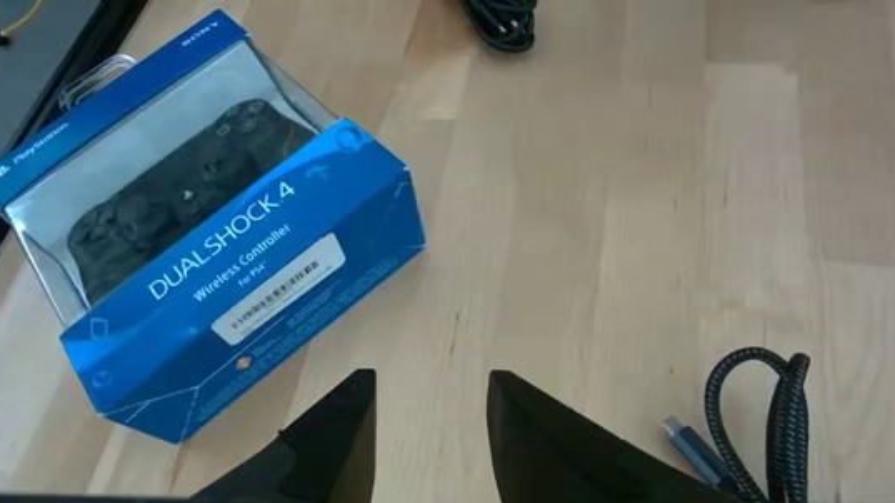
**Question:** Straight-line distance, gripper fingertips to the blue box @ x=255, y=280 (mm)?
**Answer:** 144

